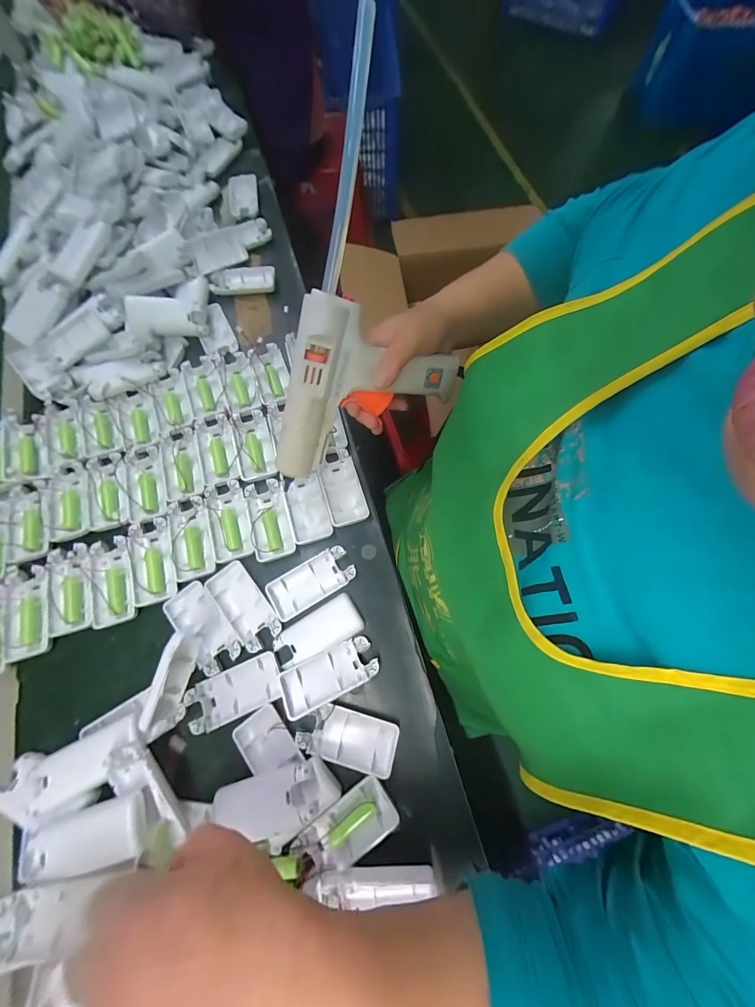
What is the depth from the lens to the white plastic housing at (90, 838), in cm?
28.9
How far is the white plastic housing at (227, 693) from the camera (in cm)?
35.3
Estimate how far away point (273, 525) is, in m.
0.40
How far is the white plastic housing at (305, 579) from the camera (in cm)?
38.6
